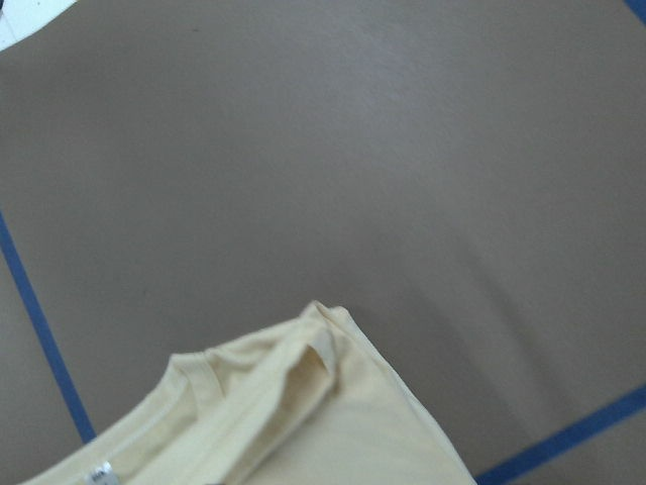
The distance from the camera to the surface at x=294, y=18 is 30 centimeters.
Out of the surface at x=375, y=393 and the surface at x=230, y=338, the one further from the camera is the surface at x=230, y=338.
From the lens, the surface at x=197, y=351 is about 28 centimeters away.
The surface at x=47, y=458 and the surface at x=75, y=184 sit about 18 centimeters from each other.
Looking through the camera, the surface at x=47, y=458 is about 29 centimeters away.
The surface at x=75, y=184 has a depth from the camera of 31 centimeters.
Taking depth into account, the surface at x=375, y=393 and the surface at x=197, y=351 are 11 centimeters apart.
